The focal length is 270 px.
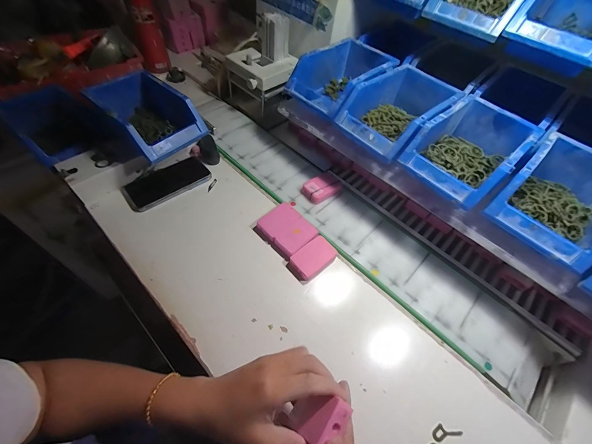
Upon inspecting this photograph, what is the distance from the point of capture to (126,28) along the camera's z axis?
66.7 centimetres

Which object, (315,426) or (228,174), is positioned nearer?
(315,426)

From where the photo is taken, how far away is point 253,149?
587mm

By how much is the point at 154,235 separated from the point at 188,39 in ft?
2.33

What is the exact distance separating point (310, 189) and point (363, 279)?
7.34 inches

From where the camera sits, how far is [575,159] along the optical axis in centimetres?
39.7

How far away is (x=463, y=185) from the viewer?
372mm

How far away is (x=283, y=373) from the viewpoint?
26.9cm

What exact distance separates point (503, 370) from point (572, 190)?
0.949 feet

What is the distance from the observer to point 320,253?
44.5 centimetres

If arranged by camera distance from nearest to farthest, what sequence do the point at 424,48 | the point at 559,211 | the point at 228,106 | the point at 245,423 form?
the point at 245,423, the point at 559,211, the point at 424,48, the point at 228,106

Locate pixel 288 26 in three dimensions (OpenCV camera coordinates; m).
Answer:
(-0.016, -0.415, 0.581)

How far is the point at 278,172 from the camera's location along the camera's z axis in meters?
0.56

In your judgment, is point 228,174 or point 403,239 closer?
point 403,239

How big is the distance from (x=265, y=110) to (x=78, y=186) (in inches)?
15.49

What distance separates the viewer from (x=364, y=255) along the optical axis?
461 millimetres

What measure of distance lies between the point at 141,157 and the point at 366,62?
1.537ft

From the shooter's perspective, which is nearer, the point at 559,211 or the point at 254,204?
the point at 559,211

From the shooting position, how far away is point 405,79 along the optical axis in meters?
0.51

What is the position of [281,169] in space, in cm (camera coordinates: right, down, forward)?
(-2.9, -10.7, 56.2)

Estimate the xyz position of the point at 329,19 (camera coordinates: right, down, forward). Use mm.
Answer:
(67, -400, 540)

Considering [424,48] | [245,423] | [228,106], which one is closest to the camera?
[245,423]

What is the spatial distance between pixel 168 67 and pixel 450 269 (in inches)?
32.82
